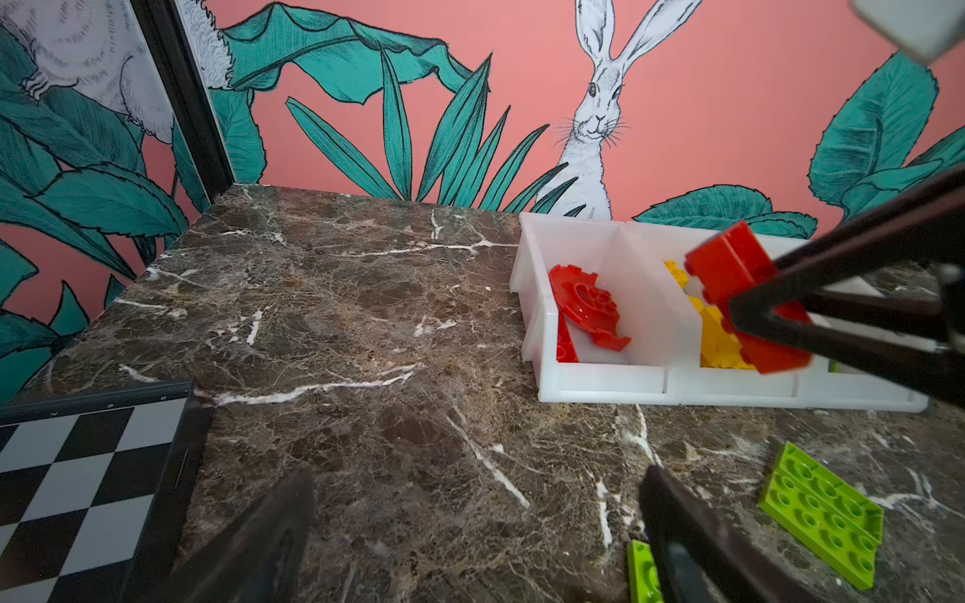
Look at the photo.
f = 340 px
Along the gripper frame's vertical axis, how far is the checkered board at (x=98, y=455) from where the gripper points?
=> 3.0 inches down
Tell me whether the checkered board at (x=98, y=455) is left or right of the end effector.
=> left
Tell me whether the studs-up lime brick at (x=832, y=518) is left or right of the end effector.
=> right
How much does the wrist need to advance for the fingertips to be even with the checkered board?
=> 2.8 inches
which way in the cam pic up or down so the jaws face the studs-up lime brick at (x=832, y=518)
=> down
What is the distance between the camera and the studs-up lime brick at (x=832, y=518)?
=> 9.6 inches
